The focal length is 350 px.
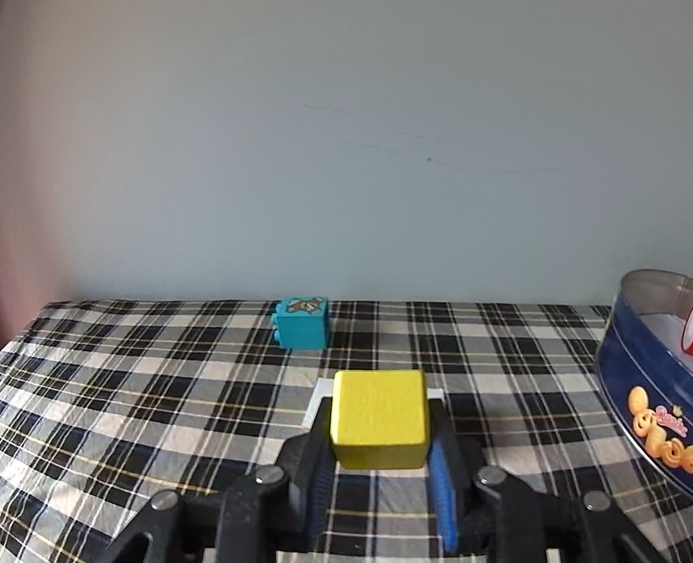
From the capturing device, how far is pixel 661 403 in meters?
0.136

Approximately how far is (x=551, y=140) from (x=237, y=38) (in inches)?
12.21

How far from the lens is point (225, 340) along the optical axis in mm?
287

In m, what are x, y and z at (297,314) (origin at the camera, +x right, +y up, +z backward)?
(-0.037, -0.025, -0.264)

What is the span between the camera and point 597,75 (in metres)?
0.236

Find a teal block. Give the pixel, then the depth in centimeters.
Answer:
[302,322], 26.5 centimeters

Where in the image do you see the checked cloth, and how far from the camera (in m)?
[104, 388], 0.228 m

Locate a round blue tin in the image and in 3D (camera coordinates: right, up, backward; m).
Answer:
[673, 434], at (0.190, -0.084, -0.123)

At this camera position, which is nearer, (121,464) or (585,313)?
(121,464)

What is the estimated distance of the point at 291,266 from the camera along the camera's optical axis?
1.136 feet

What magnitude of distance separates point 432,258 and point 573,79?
9.33 inches

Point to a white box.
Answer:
(320, 395)

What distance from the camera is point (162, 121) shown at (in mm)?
300

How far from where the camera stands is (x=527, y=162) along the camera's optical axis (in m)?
0.287

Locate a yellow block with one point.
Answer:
[378, 425]

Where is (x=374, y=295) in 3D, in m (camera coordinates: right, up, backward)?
(0.027, -0.014, -0.350)

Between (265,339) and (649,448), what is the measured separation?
0.301m

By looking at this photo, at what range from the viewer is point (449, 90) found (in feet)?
0.889

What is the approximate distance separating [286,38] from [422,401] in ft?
1.044

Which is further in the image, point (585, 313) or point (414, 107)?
point (585, 313)

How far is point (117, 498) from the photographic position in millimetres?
141

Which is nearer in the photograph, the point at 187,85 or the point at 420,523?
the point at 420,523
